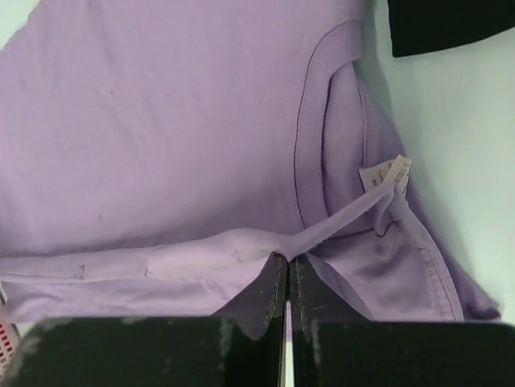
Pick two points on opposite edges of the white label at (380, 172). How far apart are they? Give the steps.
Actual size ~ 3.0 cm
Endpoints: (359, 170), (408, 176)
Size in the image = sqrt((408 - 359)**2 + (176 - 170)**2) = 49 px
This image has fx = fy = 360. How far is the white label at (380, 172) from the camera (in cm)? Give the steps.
Distance = focal length * actual size / size in the image = 360 * 3.0 / 49 = 22.0 cm
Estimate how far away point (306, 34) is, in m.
0.22
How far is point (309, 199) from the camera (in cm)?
25.6
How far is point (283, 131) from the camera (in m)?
0.26
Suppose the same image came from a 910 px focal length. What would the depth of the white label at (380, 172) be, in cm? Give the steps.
Distance = focal length * actual size / size in the image = 910 * 3.0 / 49 = 55.7 cm
